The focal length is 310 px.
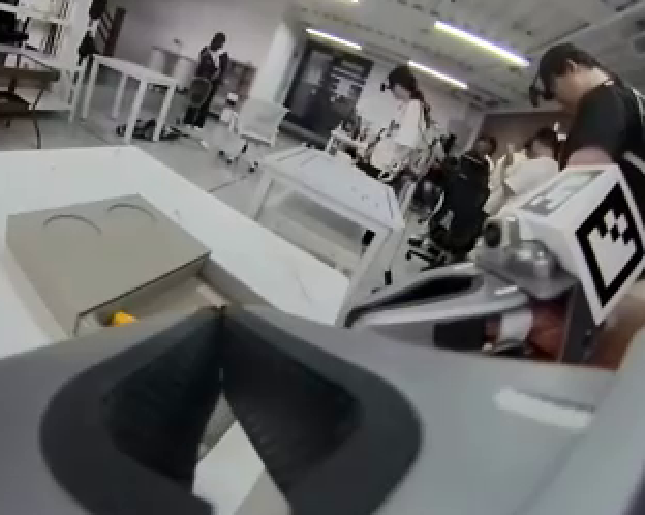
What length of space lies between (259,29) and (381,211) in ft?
14.216

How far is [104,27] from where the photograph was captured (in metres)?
3.226

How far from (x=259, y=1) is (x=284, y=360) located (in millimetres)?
5434

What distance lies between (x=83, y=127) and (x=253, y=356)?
10.780ft

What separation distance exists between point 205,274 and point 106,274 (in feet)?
0.580

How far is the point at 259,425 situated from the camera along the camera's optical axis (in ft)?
0.337

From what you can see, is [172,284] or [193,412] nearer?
[193,412]

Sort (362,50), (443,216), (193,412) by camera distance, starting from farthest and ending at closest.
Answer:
(362,50)
(443,216)
(193,412)

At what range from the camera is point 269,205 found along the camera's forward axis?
1.392 meters

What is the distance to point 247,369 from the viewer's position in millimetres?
104

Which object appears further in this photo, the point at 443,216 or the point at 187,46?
the point at 187,46

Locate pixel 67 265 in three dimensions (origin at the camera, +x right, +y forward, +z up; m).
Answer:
(-0.276, 0.279, -0.028)

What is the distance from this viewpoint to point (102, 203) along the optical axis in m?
0.395

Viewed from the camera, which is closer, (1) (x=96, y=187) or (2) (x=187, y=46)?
(1) (x=96, y=187)

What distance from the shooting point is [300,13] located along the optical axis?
4.199 meters

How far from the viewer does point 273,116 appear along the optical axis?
3.591 m

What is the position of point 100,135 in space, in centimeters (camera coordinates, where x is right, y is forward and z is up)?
(-204.2, 224.2, 106.5)

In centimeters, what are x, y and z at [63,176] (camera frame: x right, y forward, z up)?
(-49.8, 45.4, 13.1)

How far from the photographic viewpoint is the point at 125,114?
9.842 ft

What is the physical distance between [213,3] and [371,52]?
2.786 m

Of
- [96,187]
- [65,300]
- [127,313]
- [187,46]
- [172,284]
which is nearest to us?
[65,300]

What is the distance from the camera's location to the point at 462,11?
3299 mm

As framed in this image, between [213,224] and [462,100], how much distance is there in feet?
19.341
